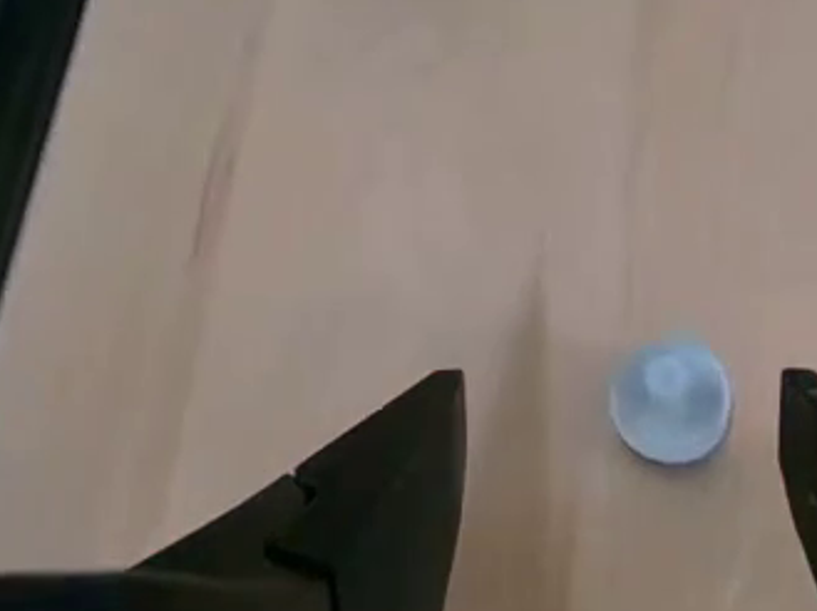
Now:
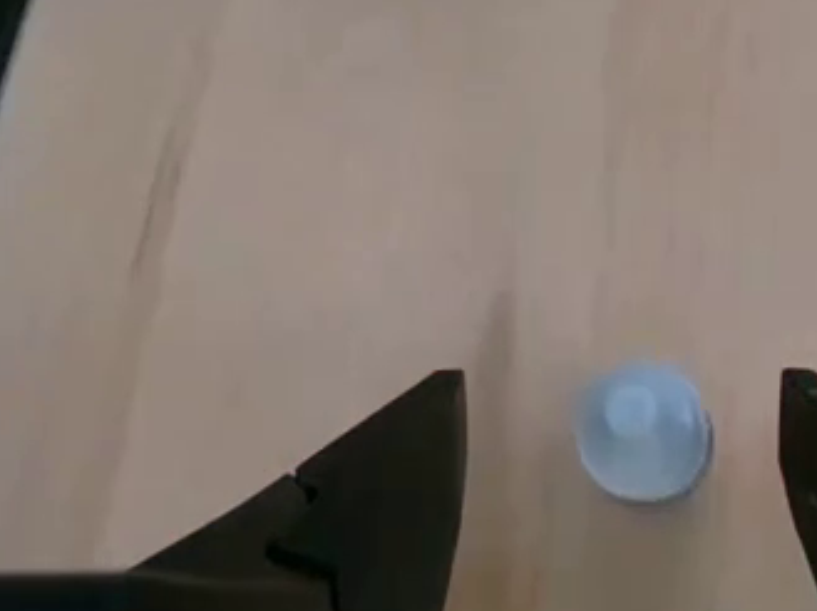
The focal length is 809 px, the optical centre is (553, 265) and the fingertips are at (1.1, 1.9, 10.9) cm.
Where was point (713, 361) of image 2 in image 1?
[731, 342]
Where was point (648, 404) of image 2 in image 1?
[680, 370]
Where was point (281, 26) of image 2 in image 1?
[324, 28]
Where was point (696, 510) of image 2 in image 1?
[715, 479]
